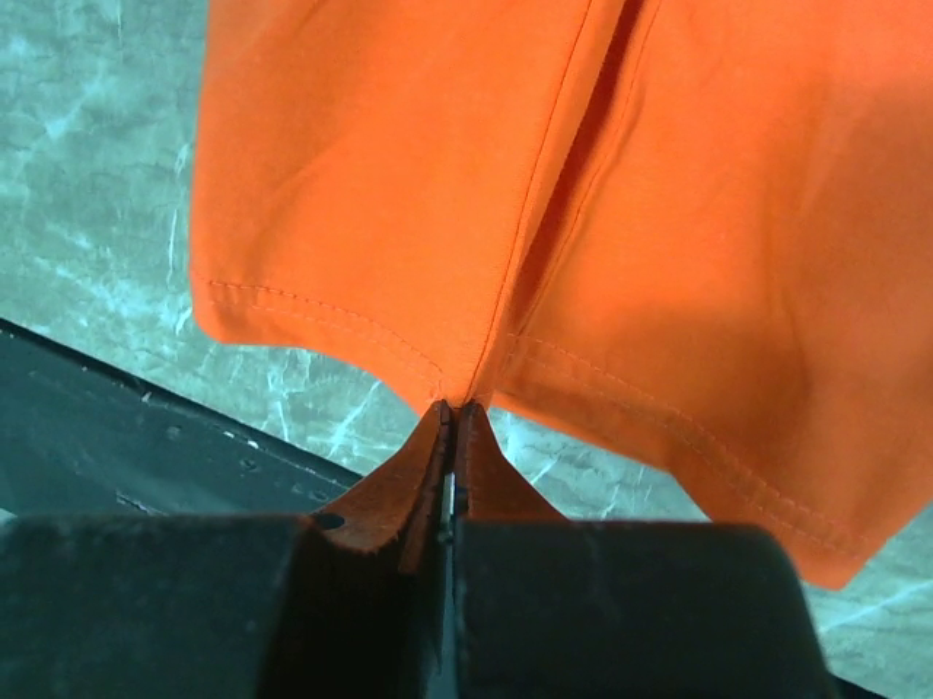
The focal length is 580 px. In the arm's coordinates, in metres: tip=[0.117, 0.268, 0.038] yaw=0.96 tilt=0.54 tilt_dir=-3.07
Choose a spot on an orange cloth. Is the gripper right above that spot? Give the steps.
Orange cloth: pixel (633, 224)
Where the gripper would land: (481, 386)
Error right in the image ≈ 0.035 m
Error up in the image ≈ 0.045 m
Image right, in the arm's axes = (cos(yaw), sin(yaw)) = (cos(0.96), sin(0.96)) = (0.574, 0.819)
Image up, in the arm's axes = (-sin(yaw), cos(yaw)) = (-0.819, 0.574)
Move = error right × image right + error up × image up = 0.035 × (0.574, 0.819) + 0.045 × (-0.819, 0.574) = (-0.017, 0.054) m
Goal = tip + move = (0.117, 0.268) + (-0.017, 0.054) = (0.100, 0.322) m
Length of the move = √((-0.017)² + 0.054²) = 0.057 m
Lined up (within 0.02 m)? 0.057 ≥ 0.02, so no
